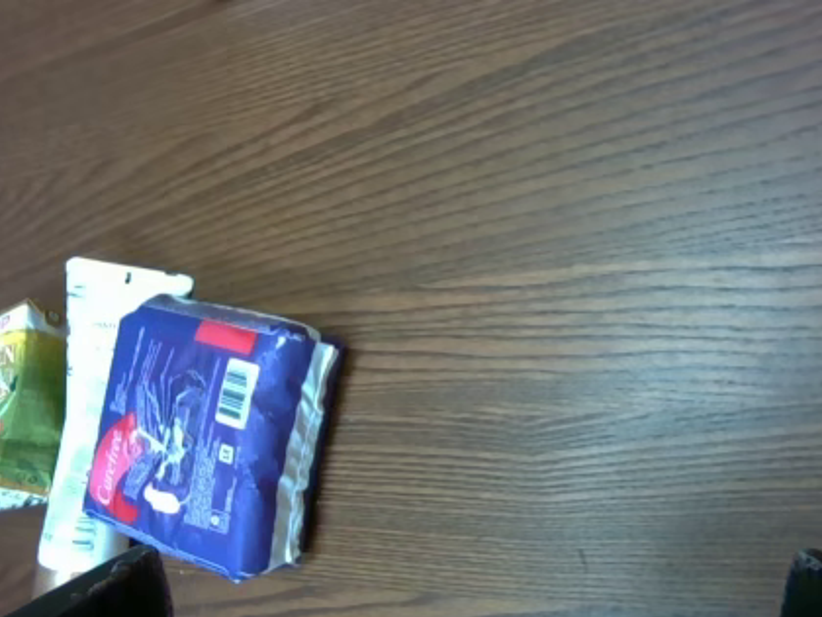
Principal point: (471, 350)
Operator: Give the vector from the gripper fingertips to the green packet in mm, in the camera frame with x right, y up, z backward.
Robot: (-288, -35, -294)
Operator: Estimate the purple pack's position minus the fingertip point, component-wise along the camera axes x right, y up, z backward, in mm.
Robot: (-125, 23, -225)
